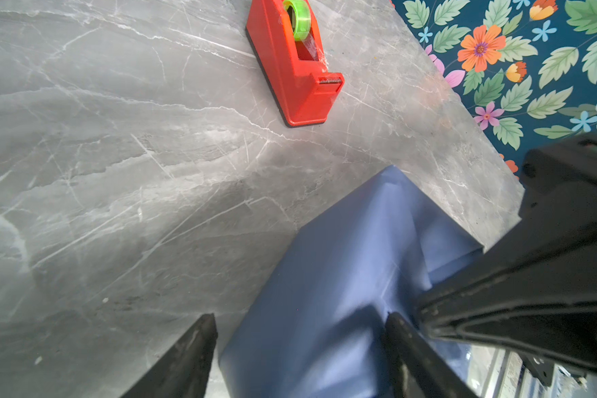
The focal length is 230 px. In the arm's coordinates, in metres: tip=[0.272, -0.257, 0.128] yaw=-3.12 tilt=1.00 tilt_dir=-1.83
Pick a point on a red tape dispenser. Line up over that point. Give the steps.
Red tape dispenser: at (282, 24)
Going straight down, the gripper lands at: (300, 327)
Error right in the picture ≈ -0.002 m
Error up in the picture ≈ 0.272 m
Picture right, in the arm's axes = (cos(yaw), sin(yaw)) = (cos(-3.12), sin(-3.12)) = (-1.000, -0.022)
Picture up, in the arm's axes = (-sin(yaw), cos(yaw)) = (0.022, -1.000)
Move = error right · picture right + error up · picture up = -0.002 · (-1.000, -0.022) + 0.272 · (0.022, -1.000) = (0.008, -0.272) m
Goal = tip + move = (0.272, -0.257) + (0.008, -0.272) = (0.280, -0.529) m
Distance to move = √(0.008² + (-0.272)²) = 0.272 m
Lined up to begin with (within 0.02 m)? 0.272 ≥ 0.02, so no
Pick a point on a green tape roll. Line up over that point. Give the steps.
Green tape roll: at (296, 6)
Going straight down, the gripper lands at: (300, 327)
Error right in the picture ≈ 0.008 m
Error up in the picture ≈ 0.291 m
Picture right, in the arm's axes = (cos(yaw), sin(yaw)) = (cos(-3.12), sin(-3.12)) = (-1.000, -0.022)
Picture up, in the arm's axes = (-sin(yaw), cos(yaw)) = (0.022, -1.000)
Move = error right · picture right + error up · picture up = 0.008 · (-1.000, -0.022) + 0.291 · (0.022, -1.000) = (-0.002, -0.291) m
Goal = tip + move = (0.272, -0.257) + (-0.002, -0.291) = (0.270, -0.548) m
Distance to move = √((-0.002)² + (-0.291)²) = 0.291 m
Lined up to begin with (within 0.02 m)? 0.291 ≥ 0.02, so no
